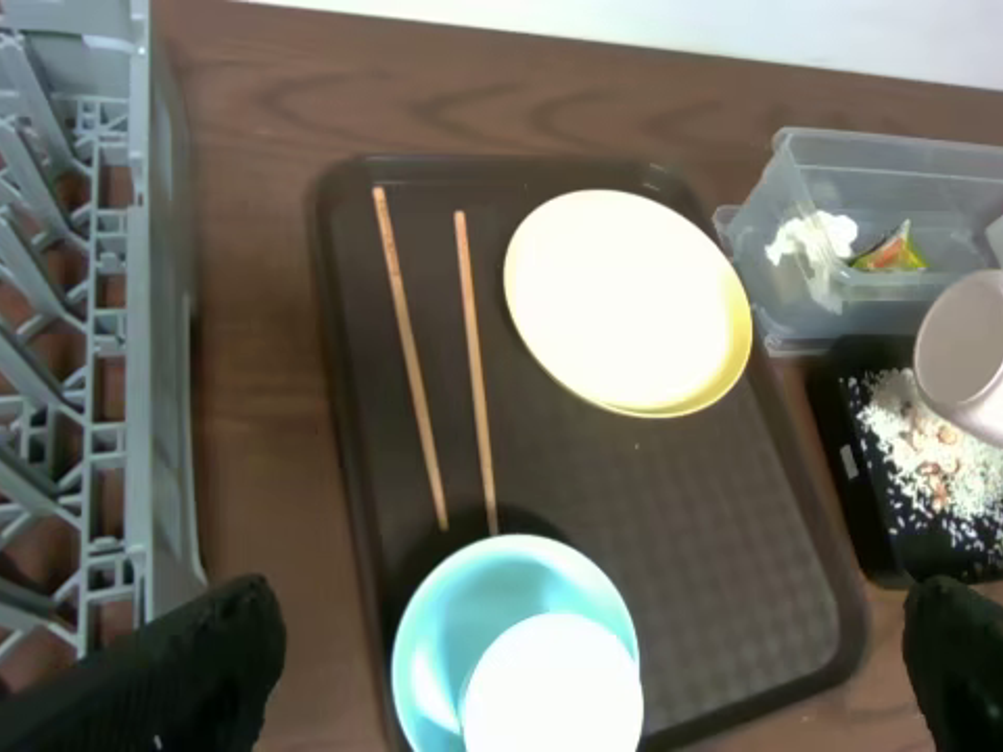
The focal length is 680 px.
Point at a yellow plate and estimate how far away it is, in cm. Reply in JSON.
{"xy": [621, 285], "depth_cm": 50.0}
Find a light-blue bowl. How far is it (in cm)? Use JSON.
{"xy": [515, 577], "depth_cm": 34.3}
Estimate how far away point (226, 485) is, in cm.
36.0
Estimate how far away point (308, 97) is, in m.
0.493
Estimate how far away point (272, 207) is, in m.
0.444
